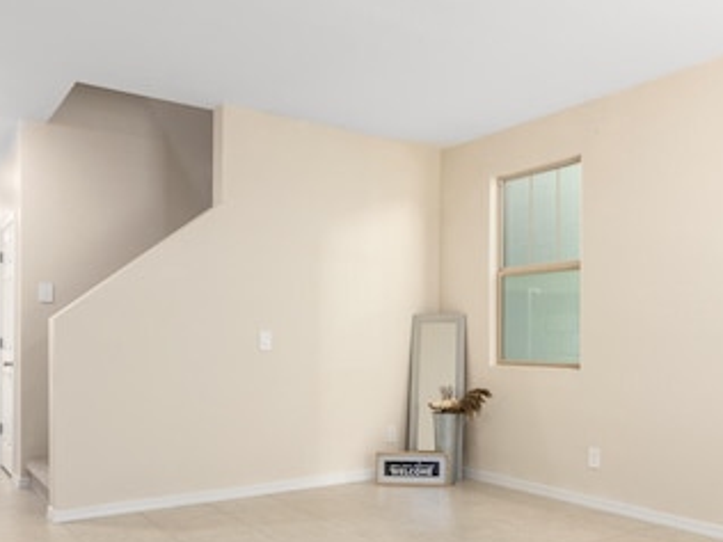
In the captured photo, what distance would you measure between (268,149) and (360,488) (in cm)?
236

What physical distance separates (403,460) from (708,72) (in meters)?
3.06

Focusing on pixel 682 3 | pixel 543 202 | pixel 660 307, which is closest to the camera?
pixel 682 3

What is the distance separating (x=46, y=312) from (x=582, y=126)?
378 cm

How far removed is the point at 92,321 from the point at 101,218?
1251mm

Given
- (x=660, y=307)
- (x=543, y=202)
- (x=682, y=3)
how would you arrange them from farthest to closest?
(x=543, y=202)
(x=660, y=307)
(x=682, y=3)

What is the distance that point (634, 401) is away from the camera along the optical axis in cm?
400

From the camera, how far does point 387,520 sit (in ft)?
13.0

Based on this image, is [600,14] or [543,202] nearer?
[600,14]

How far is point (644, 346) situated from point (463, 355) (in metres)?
1.53

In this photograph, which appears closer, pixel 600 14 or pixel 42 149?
pixel 600 14

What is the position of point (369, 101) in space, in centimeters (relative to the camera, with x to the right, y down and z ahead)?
(6, -105, 459)

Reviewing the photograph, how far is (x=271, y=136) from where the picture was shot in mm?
4879

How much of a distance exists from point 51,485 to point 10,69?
90.9 inches

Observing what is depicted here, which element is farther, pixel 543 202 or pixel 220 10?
pixel 543 202

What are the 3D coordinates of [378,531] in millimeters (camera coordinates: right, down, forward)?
(96, 1402, 3727)

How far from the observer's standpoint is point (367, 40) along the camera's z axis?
3.66 meters

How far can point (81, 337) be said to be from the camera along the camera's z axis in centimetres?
418

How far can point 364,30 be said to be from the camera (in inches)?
140

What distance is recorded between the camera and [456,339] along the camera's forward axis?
524 cm

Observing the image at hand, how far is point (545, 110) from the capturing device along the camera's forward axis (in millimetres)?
4681

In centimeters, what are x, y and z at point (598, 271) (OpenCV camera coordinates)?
(145, 1, 430)

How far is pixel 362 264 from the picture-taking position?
5225mm
